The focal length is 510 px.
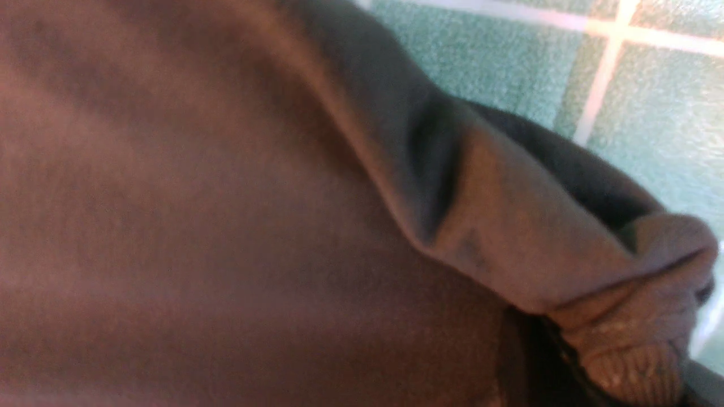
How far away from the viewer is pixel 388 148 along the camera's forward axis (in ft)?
0.35

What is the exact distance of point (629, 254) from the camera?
88mm

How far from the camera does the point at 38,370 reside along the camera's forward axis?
0.14 metres

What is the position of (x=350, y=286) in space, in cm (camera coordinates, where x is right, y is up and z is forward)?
(-0.5, -1.8, 12.4)

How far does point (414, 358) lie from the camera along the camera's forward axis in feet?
0.42

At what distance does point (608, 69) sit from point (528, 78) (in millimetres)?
17

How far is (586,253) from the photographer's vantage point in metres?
0.09

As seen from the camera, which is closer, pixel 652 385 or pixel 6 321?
pixel 652 385

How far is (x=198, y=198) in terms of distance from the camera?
4.78 inches

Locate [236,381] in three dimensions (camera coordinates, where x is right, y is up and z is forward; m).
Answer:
(-0.035, -0.044, 0.133)

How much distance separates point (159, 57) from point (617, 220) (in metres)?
0.10

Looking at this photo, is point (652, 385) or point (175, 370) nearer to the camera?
point (652, 385)

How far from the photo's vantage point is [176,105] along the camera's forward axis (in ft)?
0.38

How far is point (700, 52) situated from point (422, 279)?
0.254ft

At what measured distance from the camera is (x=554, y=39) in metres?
0.11

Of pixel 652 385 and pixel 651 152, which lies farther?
pixel 651 152

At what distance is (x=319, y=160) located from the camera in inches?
4.65

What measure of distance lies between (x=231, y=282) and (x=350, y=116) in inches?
2.02

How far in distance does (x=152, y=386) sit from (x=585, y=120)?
5.00 inches

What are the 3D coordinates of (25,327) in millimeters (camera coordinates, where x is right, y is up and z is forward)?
(-89, -29, 131)
